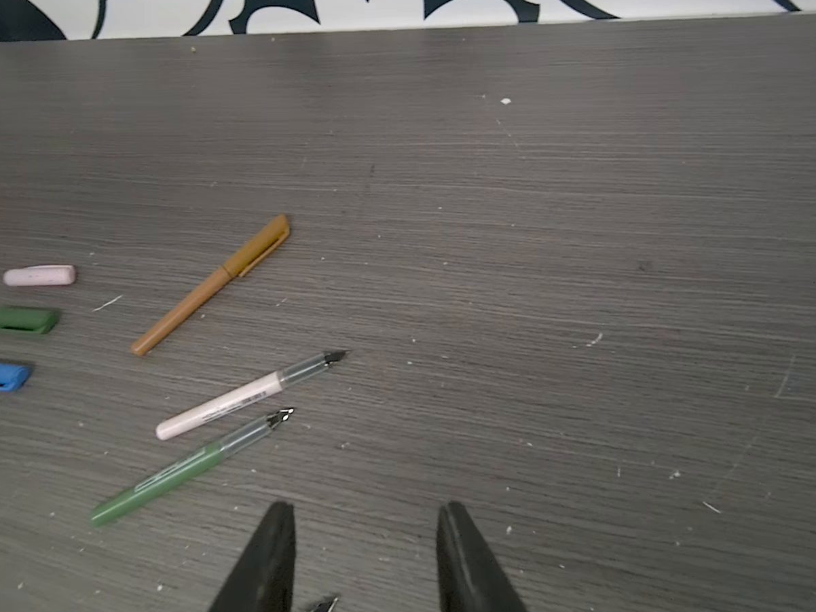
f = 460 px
Say whether the arm needs to shift left or right to align with the pink cap.
Going by the photo, left.
Is it a move to the right to line the TCP up with the white-pink pen at [277, 381]?
nope
Report the distance the pink cap lies ahead of the fingertips along the gripper's heading. In inches, please.
10.4 in along the approach axis.
